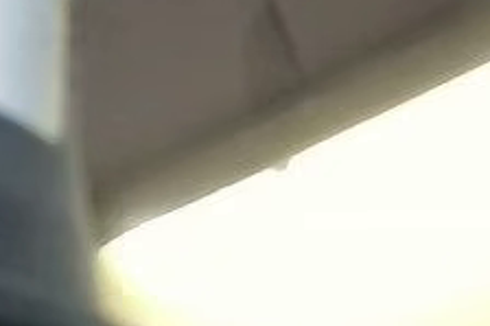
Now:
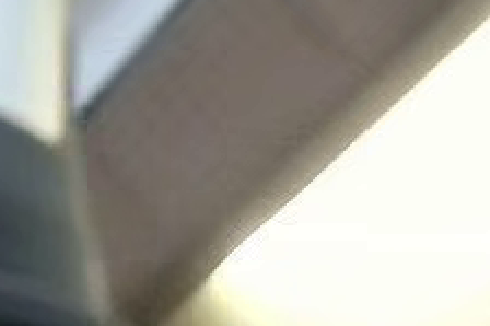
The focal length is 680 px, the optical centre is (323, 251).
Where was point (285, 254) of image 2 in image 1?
[188, 258]
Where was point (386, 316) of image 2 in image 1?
out of view
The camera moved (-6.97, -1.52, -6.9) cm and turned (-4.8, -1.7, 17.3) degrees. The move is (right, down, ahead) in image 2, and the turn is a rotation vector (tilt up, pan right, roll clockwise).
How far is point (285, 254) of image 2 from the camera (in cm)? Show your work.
Match in image 1: (188, 258)
Lens distortion: small
Without the rotation = (188, 258) rotated by (4.8, 1.7, -17.3) degrees = (208, 239)
Parallax in x = 208 - 285 = -77 px
Pixels from centre = 208 - 323 = -115 px
Depth = (focal length · move right - pixels from centre · move ahead) / parallax = (680 · (-6.97) - (-115) · (-6.9)) / (-77) = (-4739.6 - 793.5) / (-77) = -5533.1 / (-77) = 71.9 cm
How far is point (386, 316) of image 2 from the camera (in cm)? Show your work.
Match in image 1: out of view, so can't triangulate
Estimated depth ≈ 68.2 cm
